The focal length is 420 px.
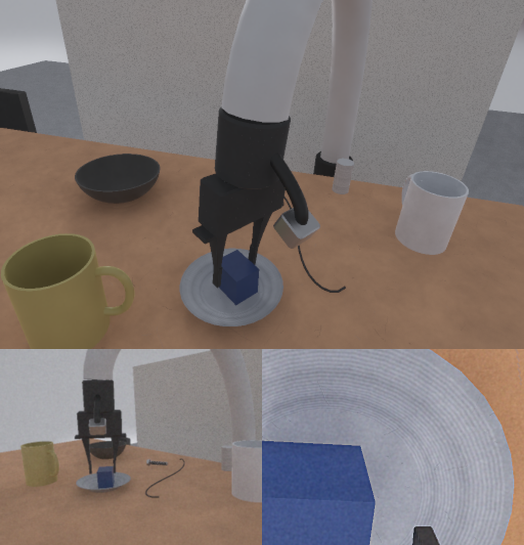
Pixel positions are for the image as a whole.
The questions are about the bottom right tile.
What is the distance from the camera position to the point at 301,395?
0.484 feet

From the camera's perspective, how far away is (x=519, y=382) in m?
0.17

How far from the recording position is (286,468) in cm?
13.6

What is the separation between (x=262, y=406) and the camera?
5.74 inches

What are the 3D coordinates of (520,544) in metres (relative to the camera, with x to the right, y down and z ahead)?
(0.056, 0.044, 0.199)

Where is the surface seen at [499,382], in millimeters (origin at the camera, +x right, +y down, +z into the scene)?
(39, -23, 167)

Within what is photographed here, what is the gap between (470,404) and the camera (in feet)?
0.49

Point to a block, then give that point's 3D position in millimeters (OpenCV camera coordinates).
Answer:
(308, 532), at (-25, 26, 124)

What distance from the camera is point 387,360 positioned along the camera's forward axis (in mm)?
141

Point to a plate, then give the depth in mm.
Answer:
(339,401), 153 mm

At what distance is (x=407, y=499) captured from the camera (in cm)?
17.6

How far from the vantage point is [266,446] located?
0.494 feet
